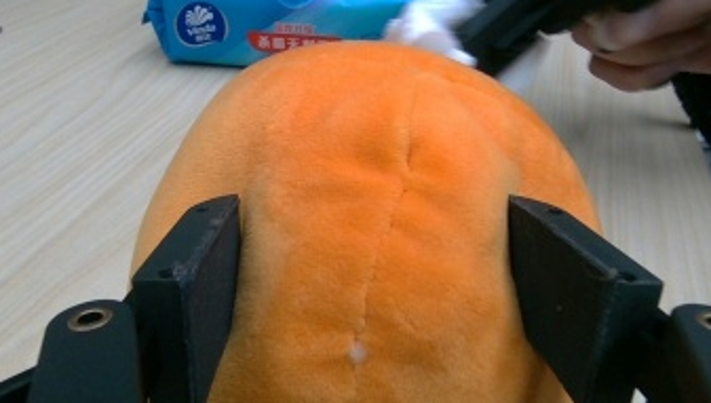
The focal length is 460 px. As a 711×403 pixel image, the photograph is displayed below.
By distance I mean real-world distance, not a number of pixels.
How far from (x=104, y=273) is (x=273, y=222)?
141 millimetres

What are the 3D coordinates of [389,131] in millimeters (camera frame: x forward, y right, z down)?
(85, 6, -13)

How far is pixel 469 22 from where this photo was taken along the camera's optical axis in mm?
150

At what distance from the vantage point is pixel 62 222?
20.3 cm

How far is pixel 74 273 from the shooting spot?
0.183 m

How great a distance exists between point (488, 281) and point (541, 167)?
0.033 meters

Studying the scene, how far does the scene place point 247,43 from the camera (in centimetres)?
29.5

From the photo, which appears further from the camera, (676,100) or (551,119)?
(676,100)

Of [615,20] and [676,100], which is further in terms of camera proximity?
[676,100]

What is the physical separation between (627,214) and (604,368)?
18.9cm

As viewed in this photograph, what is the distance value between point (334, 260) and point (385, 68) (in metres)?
0.045

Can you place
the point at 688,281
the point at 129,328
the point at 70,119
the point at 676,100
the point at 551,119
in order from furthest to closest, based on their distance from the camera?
the point at 676,100 > the point at 551,119 > the point at 70,119 > the point at 688,281 > the point at 129,328

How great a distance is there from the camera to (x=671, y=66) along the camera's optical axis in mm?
211

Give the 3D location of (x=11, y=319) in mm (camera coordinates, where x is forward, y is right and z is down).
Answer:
(166, -131, 45)

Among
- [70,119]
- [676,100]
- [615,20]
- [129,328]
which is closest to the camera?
[129,328]

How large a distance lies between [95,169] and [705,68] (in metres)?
0.295

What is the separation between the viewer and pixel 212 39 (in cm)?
29.5

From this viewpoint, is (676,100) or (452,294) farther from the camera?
(676,100)

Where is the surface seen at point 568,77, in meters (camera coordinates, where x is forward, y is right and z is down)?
(0.331, 0.151, -0.088)

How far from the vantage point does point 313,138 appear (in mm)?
86

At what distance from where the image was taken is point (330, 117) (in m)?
0.088

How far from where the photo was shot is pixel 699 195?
24.3 centimetres

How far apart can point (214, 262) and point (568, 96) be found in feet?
0.985
